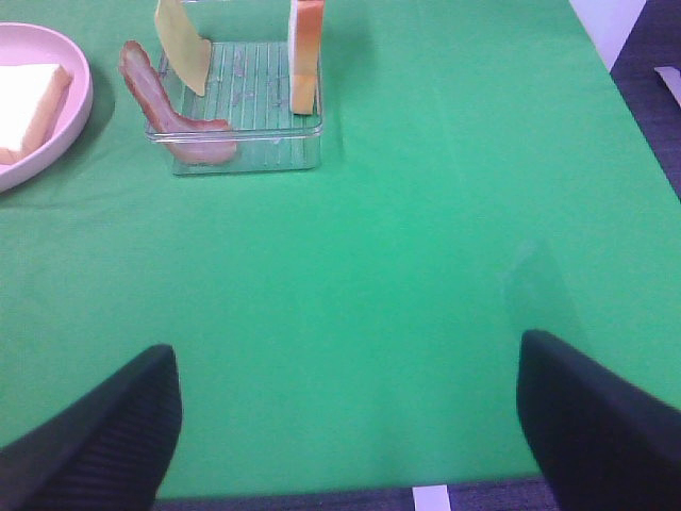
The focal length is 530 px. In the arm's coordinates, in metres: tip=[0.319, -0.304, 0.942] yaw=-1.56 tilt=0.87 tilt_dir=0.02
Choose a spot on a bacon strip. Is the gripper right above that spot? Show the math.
Bacon strip: at (143, 80)
Spot straight below the gripper: (335, 470)
Offset right in the picture ≈ -0.139 m
Offset up in the picture ≈ 0.259 m
Picture right, in the arm's axes = (cos(yaw), sin(yaw)) = (cos(-1.56), sin(-1.56)) = (0.011, -1.000)
Picture up, in the arm's axes = (-sin(yaw), cos(yaw)) = (1.000, 0.011)
Move = offset right * picture right + offset up * picture up = -0.139 * (0.011, -1.000) + 0.259 * (1.000, 0.011) = (0.257, 0.142) m
Target = tip + move = (0.319, -0.304) + (0.257, 0.142) = (0.576, -0.162) m
Distance to move = sqrt(0.257^2 + 0.142^2) = 0.294 m
Lined up (within 0.02 m)? 0.294 >= 0.02, so no
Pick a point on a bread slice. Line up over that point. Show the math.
Bread slice: at (305, 18)
Spot straight below the gripper: (335, 470)
Offset right in the picture ≈ -0.021 m
Offset up in the picture ≈ 0.295 m
Picture right, in the arm's axes = (cos(yaw), sin(yaw)) = (cos(-1.56), sin(-1.56)) = (0.011, -1.000)
Picture up, in the arm's axes = (-sin(yaw), cos(yaw)) = (1.000, 0.011)
Move = offset right * picture right + offset up * picture up = -0.021 * (0.011, -1.000) + 0.295 * (1.000, 0.011) = (0.295, 0.024) m
Target = tip + move = (0.319, -0.304) + (0.295, 0.024) = (0.614, -0.280) m
Distance to move = sqrt(0.295^2 + 0.024^2) = 0.296 m
Lined up before the move (within 0.02 m)? 0.296 >= 0.02, so no
